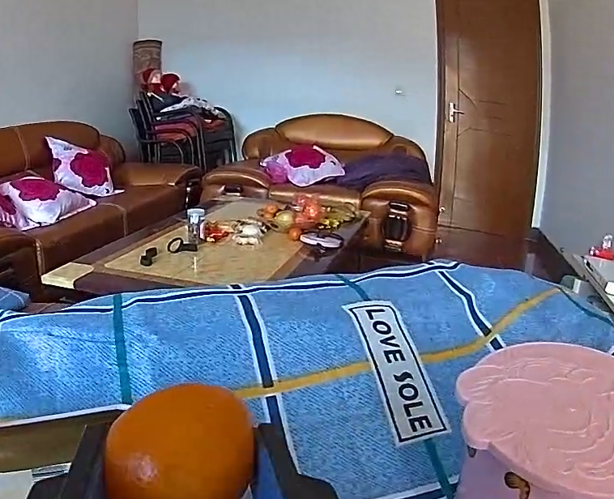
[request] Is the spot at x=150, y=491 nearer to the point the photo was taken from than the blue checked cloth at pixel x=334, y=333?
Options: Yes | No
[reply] Yes
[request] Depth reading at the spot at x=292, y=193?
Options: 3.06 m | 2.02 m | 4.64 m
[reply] 3.06 m
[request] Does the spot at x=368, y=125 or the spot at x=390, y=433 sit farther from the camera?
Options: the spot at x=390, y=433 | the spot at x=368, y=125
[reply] the spot at x=368, y=125
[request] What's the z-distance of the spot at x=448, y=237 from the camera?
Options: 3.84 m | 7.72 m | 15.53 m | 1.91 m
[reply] 3.84 m
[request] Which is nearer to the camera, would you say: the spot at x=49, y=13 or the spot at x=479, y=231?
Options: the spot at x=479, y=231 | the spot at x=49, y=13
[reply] the spot at x=49, y=13
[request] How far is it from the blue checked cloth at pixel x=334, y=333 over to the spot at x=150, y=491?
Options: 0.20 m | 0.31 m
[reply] 0.20 m
